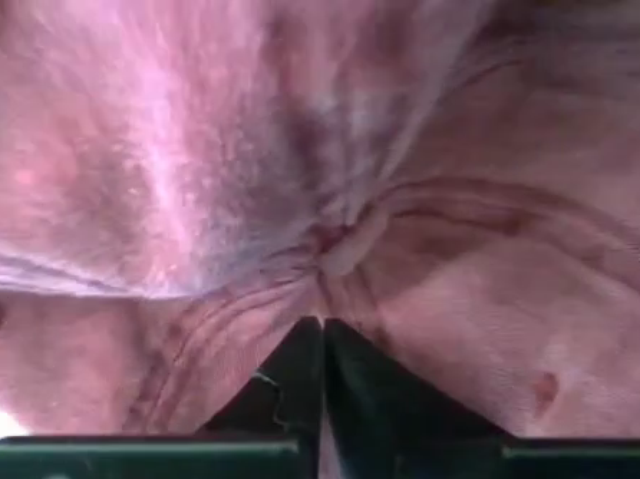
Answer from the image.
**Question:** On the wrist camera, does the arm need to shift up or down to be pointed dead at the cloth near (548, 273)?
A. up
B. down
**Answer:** A.

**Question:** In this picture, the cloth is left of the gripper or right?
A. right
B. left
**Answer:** A.

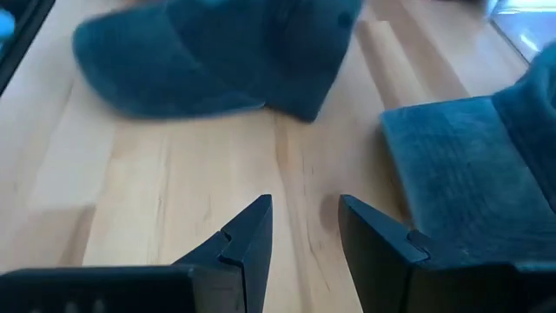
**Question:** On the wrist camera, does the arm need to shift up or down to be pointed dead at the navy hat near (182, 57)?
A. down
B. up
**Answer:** B.

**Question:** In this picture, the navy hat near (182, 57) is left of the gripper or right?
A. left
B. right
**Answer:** A.

